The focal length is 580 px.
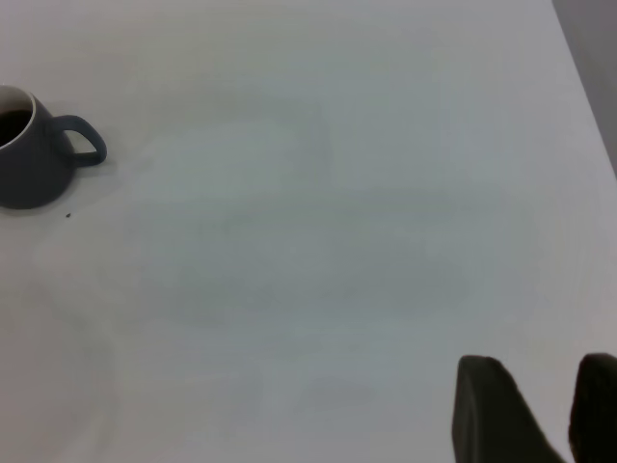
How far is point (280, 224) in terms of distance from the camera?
556 millimetres

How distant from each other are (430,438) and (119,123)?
43.6 centimetres

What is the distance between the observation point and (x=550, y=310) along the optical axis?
1.651ft

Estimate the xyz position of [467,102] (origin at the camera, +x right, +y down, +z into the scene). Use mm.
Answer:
(173, -141, 623)

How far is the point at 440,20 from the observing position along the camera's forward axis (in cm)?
68.6

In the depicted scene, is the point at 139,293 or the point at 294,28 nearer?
the point at 139,293

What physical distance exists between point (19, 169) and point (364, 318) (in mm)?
333

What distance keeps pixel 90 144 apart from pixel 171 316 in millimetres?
218

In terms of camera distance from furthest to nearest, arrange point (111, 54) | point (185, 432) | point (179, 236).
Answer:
point (111, 54), point (179, 236), point (185, 432)

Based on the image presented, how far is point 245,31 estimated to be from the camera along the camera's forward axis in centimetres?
68.9

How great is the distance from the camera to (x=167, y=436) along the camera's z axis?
0.46m

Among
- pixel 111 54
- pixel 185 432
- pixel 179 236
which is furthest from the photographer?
pixel 111 54

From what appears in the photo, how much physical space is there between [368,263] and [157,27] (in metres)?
0.39

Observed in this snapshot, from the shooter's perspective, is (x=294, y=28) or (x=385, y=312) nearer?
(x=385, y=312)

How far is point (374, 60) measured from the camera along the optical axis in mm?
658

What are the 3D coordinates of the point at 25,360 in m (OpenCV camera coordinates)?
(-0.233, 0.104, 0.497)

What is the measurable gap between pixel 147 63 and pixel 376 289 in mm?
374

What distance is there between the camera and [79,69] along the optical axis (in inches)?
26.19

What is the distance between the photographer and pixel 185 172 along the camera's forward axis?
590mm

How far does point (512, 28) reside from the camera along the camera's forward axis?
676 mm

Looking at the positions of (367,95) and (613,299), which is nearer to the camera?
(613,299)

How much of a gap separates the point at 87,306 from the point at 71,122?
0.17 metres

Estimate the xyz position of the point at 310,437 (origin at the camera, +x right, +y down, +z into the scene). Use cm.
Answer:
(0.6, 15.6, 45.7)
